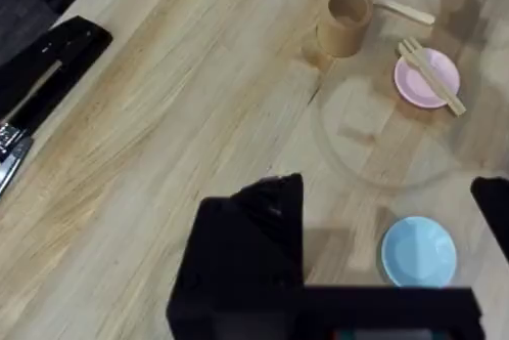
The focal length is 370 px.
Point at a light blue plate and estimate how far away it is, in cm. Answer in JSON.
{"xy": [418, 252], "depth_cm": 39.6}
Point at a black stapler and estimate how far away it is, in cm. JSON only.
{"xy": [27, 93], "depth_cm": 38.7}
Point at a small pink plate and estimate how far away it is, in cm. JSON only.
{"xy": [416, 86], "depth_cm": 45.0}
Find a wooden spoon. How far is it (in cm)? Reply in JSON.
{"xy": [394, 8], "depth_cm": 48.2}
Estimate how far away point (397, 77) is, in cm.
44.5
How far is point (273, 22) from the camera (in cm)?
46.9
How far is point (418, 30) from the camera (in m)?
0.479
